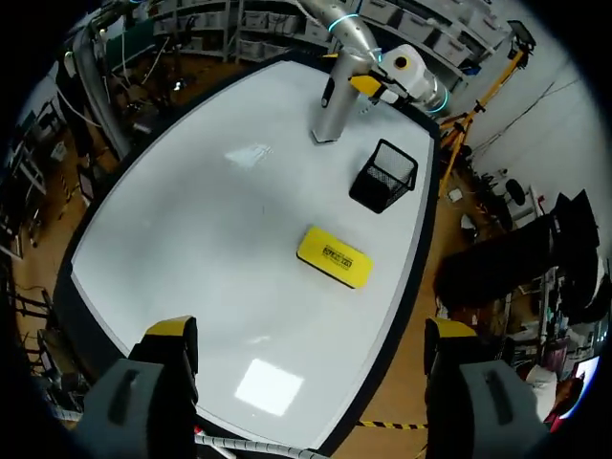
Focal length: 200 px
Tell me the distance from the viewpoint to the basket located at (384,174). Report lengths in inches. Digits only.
10.5

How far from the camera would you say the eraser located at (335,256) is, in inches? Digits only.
11.2

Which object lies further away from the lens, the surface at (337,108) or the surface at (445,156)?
surface at (445,156)

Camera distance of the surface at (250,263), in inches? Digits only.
11.0

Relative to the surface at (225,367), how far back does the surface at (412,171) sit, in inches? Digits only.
2.7

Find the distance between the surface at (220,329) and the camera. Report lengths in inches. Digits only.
9.4

